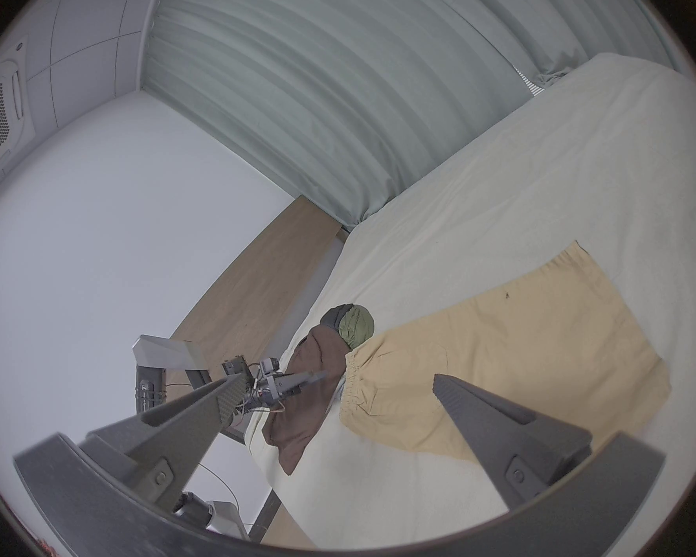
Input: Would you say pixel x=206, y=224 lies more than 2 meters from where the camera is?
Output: No.
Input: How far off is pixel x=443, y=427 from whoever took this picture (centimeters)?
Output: Its depth is about 22.5 centimeters.
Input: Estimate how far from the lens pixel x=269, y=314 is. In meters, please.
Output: About 0.995 meters from the camera.
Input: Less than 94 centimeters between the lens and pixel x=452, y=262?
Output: Yes.
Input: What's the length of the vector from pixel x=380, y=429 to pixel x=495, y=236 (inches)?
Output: Approximately 17.2 inches.
